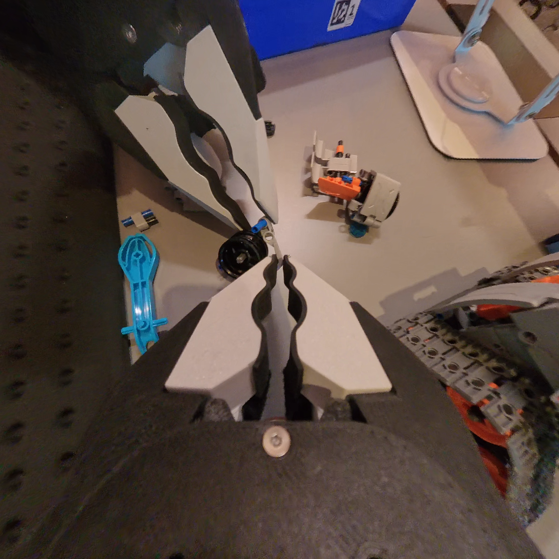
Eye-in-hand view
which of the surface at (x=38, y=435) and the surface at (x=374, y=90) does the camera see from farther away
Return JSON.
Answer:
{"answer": "surface at (x=374, y=90)"}
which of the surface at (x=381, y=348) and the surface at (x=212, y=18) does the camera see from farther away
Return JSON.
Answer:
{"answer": "surface at (x=212, y=18)"}
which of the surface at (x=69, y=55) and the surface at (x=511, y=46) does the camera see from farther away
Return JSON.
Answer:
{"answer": "surface at (x=511, y=46)"}
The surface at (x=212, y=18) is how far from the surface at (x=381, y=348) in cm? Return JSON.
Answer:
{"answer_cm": 15.5}
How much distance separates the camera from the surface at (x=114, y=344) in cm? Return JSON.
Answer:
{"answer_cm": 15.3}
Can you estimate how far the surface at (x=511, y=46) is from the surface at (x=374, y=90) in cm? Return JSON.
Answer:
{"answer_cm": 29.7}
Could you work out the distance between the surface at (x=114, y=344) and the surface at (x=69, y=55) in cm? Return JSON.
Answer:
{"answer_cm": 15.4}
